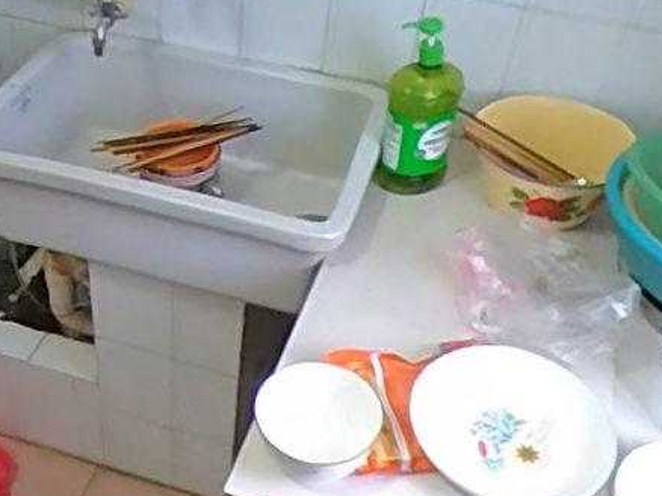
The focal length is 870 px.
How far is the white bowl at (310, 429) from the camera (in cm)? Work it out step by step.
Edges: (254, 422), (383, 422)
True size ≈ 14.2 cm
Size in the image = 383 - 254 = 129 px
Depth = focal length * true size / size in the image = 870 * 14.2 / 129 = 95.8 cm
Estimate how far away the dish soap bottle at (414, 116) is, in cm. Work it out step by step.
Edges: (438, 17), (402, 194)
True size ≈ 27.5 cm
Size in the image = sqrt((438 - 402)^2 + (194 - 17)^2) = 181 px
Depth = focal length * true size / size in the image = 870 * 27.5 / 181 = 132.2 cm
